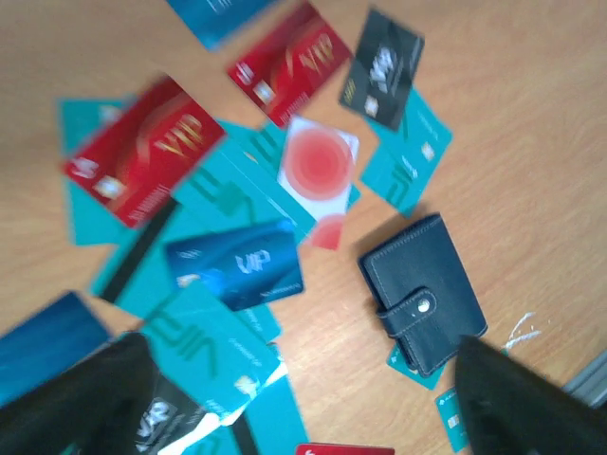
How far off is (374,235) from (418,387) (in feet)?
0.423

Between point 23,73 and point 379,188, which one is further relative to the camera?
point 379,188

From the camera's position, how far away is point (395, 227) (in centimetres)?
28.7

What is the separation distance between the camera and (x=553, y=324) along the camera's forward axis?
349 millimetres

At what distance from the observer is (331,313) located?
269 mm

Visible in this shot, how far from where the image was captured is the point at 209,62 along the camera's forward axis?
0.778 ft

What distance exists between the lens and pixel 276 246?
252 mm

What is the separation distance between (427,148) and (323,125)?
0.091 m

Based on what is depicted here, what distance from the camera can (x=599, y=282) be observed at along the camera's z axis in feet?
1.222

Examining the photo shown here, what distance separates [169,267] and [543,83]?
36.6cm

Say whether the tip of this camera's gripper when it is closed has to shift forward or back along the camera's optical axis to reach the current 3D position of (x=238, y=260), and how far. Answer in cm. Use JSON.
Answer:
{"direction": "forward", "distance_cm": 14.7}

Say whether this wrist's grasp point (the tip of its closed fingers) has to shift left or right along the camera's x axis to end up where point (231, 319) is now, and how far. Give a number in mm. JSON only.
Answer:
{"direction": "left", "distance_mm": 45}

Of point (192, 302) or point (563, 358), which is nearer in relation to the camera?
point (192, 302)

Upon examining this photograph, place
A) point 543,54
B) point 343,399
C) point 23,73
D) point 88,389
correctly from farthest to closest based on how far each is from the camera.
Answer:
point 543,54
point 343,399
point 23,73
point 88,389

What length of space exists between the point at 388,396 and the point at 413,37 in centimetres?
28.2

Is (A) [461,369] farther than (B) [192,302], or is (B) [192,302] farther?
(B) [192,302]

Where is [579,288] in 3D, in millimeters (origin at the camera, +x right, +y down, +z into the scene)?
(274, 63, 362)

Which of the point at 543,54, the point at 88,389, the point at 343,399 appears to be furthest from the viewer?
the point at 543,54

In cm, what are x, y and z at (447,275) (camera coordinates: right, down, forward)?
(11.2, 3.9, 28.3)

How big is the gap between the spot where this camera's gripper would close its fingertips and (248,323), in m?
0.158

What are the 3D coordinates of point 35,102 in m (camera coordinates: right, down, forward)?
(-0.147, -0.068, 0.204)

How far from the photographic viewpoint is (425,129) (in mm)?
296

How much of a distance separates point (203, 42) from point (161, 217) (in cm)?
11.5

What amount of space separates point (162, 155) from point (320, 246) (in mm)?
120

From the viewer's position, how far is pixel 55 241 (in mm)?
208

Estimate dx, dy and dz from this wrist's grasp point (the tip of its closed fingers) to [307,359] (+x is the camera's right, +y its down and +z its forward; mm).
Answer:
(5, 62, 167)

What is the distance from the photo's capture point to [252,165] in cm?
24.6
